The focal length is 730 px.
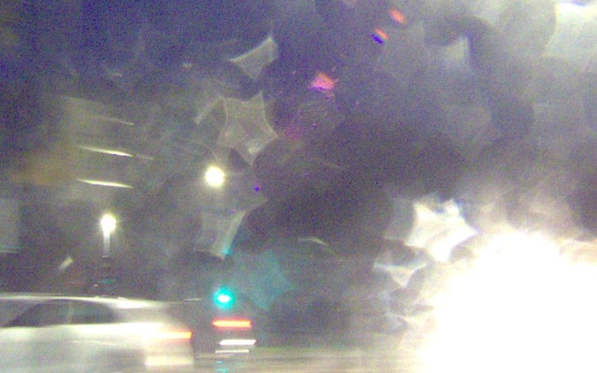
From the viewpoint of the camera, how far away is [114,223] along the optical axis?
7549 millimetres

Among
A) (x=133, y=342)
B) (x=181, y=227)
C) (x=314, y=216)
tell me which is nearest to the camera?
(x=133, y=342)

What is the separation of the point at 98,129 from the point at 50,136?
0.68m

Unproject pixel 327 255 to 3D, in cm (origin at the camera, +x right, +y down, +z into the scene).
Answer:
(87, 207, 2347)

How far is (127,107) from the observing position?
25.0ft

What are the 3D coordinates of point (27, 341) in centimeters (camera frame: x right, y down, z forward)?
(-372, 201, 954)

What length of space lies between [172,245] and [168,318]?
30506 millimetres

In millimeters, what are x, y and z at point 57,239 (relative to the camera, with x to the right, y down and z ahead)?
(-2565, 514, 7578)

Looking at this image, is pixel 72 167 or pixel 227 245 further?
pixel 227 245

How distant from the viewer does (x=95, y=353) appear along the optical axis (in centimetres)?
1016

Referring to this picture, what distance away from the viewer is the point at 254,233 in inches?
1647

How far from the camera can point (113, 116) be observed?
7596mm

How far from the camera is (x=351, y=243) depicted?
23393 mm

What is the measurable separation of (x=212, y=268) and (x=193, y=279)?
1.21m

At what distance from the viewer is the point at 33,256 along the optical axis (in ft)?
25.5

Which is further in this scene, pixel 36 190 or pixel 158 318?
pixel 158 318

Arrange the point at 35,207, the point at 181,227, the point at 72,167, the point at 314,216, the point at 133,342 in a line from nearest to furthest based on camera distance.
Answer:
1. the point at 72,167
2. the point at 35,207
3. the point at 133,342
4. the point at 314,216
5. the point at 181,227

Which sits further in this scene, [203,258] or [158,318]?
[203,258]

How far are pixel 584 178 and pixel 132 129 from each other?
7.15 m

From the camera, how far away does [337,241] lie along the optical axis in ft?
76.8

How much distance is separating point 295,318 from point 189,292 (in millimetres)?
36559

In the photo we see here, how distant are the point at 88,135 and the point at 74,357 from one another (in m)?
3.79

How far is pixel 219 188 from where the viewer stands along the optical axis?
4186 cm
